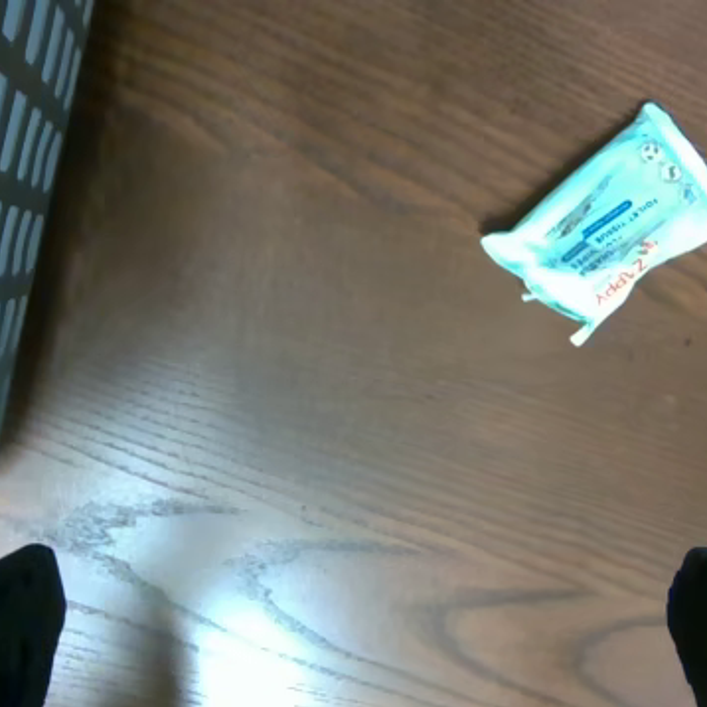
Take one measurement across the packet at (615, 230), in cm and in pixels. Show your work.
Real span ≈ 12.6 cm
Opposite edges: (531, 300), (702, 159)
Apparent span = √((702 − 531)² + (300 − 159)²) = 222 px
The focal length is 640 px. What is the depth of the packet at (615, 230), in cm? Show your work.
Distance = focal length × real span ÷ apparent span = 640 × 12.6 ÷ 222 = 36.3 cm
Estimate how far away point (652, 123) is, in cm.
35.1
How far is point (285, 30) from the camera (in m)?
0.328
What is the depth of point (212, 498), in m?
0.352
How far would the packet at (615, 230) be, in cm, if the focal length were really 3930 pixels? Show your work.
Distance = focal length × real span ÷ apparent span = 3930 × 12.6 ÷ 222 = 223.1 cm
